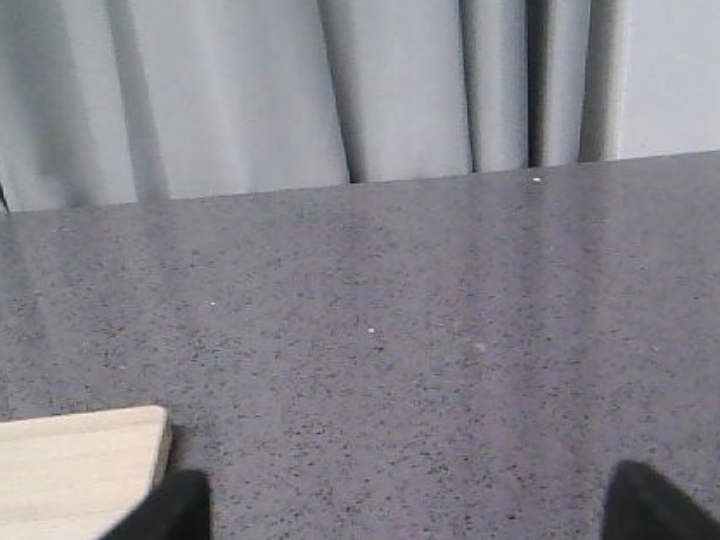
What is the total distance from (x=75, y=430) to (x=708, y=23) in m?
0.583

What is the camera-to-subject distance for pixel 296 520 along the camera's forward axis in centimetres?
39.6

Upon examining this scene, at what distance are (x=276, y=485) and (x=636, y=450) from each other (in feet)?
0.592

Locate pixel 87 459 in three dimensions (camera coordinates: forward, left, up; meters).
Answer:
(0.422, 0.132, -0.092)

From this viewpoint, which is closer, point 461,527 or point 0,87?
point 461,527

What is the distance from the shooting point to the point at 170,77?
731mm

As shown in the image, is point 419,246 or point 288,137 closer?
point 419,246

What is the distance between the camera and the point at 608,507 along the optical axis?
11.0 cm

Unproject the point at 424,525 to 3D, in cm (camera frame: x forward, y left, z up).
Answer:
(38.5, -3.0, -11.7)

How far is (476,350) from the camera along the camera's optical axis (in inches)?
19.90

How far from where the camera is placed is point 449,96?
2.357 feet

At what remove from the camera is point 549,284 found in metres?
0.569

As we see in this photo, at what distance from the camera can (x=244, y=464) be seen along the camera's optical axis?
43.4 cm

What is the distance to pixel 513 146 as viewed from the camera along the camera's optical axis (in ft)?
2.461

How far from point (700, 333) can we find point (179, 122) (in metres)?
0.466

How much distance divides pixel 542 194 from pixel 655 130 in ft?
0.447

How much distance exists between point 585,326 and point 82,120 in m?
0.461

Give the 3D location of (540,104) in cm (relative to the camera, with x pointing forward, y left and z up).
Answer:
(74.4, -16.0, 14.6)

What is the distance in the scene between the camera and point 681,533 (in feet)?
0.297

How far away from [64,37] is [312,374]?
0.385 metres

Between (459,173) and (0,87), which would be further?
(459,173)

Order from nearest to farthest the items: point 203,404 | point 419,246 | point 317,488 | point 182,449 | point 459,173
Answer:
point 317,488 → point 182,449 → point 203,404 → point 419,246 → point 459,173

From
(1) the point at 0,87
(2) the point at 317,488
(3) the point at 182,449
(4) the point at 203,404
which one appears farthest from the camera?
(1) the point at 0,87
